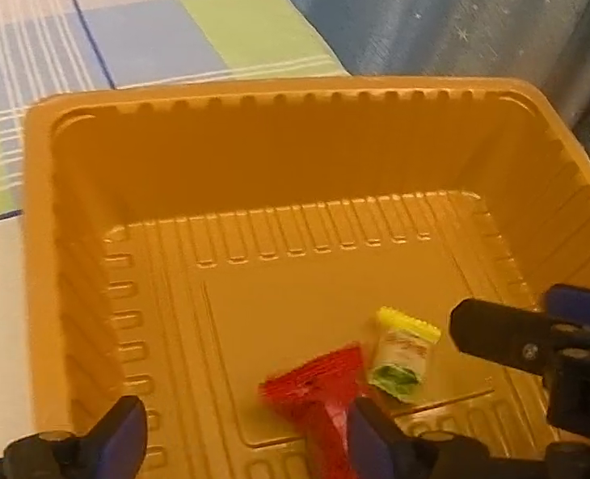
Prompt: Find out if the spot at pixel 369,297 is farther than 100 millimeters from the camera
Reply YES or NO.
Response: YES

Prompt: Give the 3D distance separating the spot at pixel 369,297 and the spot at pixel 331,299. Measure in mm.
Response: The spot at pixel 369,297 and the spot at pixel 331,299 sit about 20 millimeters from each other.

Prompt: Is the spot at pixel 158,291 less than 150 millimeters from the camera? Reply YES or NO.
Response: NO

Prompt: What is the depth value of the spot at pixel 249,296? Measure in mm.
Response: In this image, the depth of the spot at pixel 249,296 is roughly 280 millimeters.

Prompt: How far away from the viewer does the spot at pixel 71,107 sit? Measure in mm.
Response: Seen from the camera, the spot at pixel 71,107 lies at a depth of 246 millimeters.

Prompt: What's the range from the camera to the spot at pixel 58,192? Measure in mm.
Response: The range from the camera to the spot at pixel 58,192 is 223 millimeters.

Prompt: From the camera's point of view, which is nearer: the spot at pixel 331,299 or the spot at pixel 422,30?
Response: Out of the spot at pixel 331,299 and the spot at pixel 422,30, closest to the camera is the spot at pixel 331,299.

